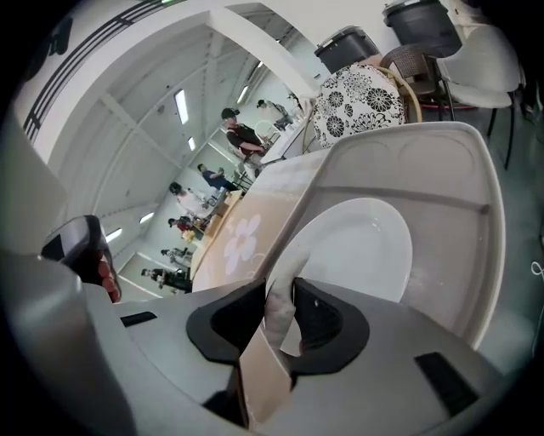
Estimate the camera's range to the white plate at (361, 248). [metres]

I'd estimate 0.110 metres.

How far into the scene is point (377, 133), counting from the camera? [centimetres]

14.2 centimetres, roughly.

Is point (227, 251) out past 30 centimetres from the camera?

yes

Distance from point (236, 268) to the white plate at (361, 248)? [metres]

0.264 metres

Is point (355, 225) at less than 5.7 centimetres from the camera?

no

